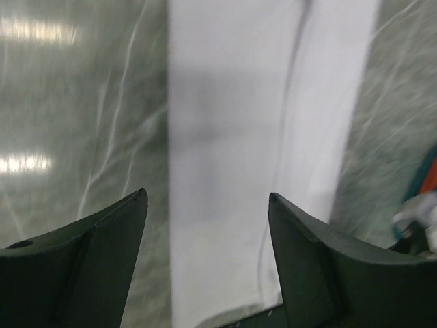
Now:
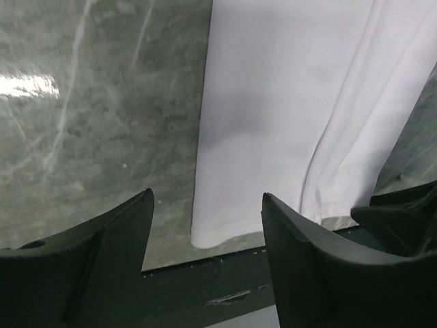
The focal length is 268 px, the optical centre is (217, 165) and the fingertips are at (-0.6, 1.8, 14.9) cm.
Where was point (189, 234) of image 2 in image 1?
[170, 322]
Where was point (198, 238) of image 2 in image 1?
[178, 323]
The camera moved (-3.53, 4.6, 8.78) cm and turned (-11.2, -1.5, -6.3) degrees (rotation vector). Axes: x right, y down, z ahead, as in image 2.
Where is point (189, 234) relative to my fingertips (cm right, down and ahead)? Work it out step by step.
Same point in image 1: (170, 322)
Lens distortion: small
Without the rotation = (170, 322) rotated by (11.2, 1.5, 6.3) degrees = (168, 253)
Disparity in x = 168 - 189 = -21 px
Pixels from centre = 168 - 217 = -49 px
Depth = (focal length * move right - pixels from centre * move ahead) / disparity = (268 * (-3.53) - (-49) * 8.78) / (-21) = (-946.04 - (-430.22)) / (-21) = -515.82 / (-21) = 24.6 cm
Right of the camera = (x - centre x) * depth / focal length = (189 - 217) * 24.6 / 268 = -2.6 cm
Down from the camera = (y - centre y) * depth / focal length = (234 - 165) * 24.6 / 268 = 6.3 cm
Offset = (right, down, depth) - fingertips = (-2.6, 6.3, 24.6) - (-0.6, 1.8, 14.9) = (-2.0, 4.5, 9.7) cm
Between the fingers? no
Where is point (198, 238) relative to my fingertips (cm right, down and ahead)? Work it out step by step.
Same point in image 1: (178, 323)
Lens distortion: small
Without the rotation = (178, 323) rotated by (11.2, 1.5, 6.3) degrees = (175, 254)
Disparity in x = 175 - 198 = -23 px
Pixels from centre = 175 - 217 = -42 px
Depth = (focal length * move right - pixels from centre * move ahead) / disparity = (268 * (-3.53) - (-42) * 8.78) / (-23) = (-946.04 - (-368.76)) / (-23) = -577.28 / (-23) = 25.1 cm
Right of the camera = (x - centre x) * depth / focal length = (198 - 217) * 25.1 / 268 = -1.8 cm
Down from the camera = (y - centre y) * depth / focal length = (238 - 165) * 25.1 / 268 = 6.8 cm
Offset = (right, down, depth) - fingertips = (-1.8, 6.8, 25.1) - (-0.6, 1.8, 14.9) = (-1.2, 5.0, 10.2) cm
Between the fingers? no
